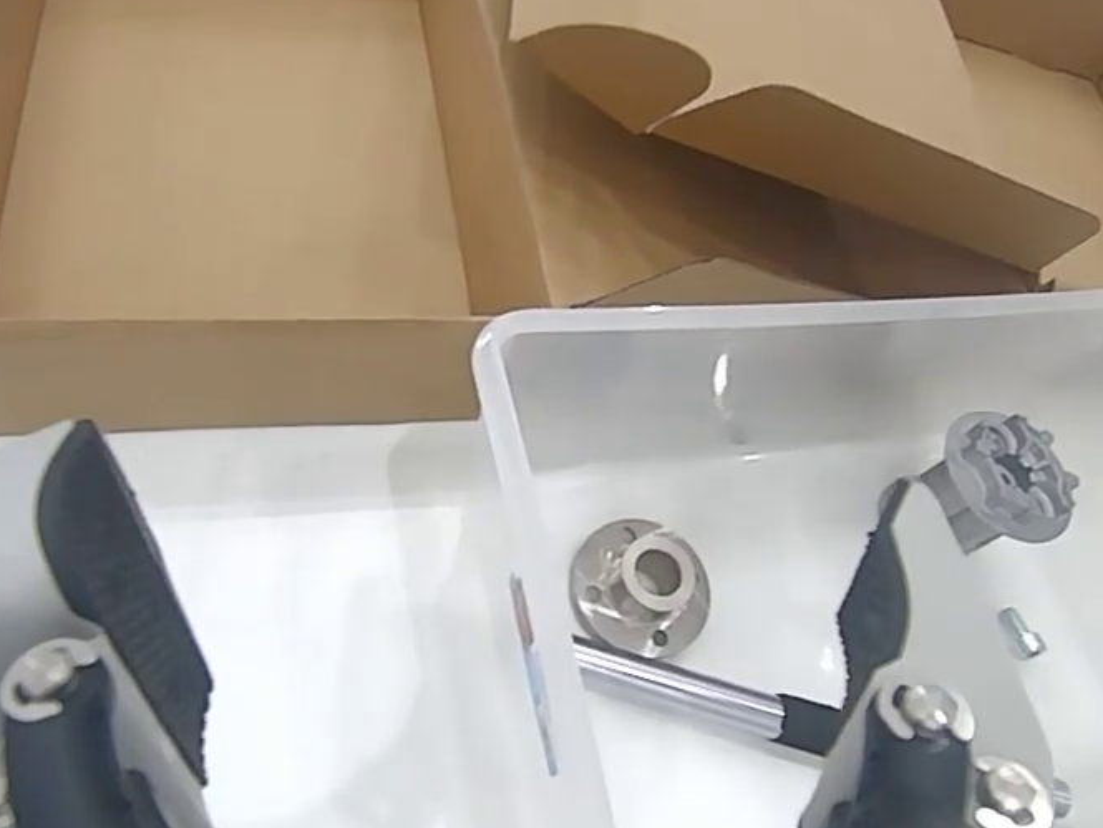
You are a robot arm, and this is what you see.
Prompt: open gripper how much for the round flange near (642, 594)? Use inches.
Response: Around 2.2 inches across.

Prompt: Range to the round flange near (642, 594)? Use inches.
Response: Somewhere near 12.0 inches.

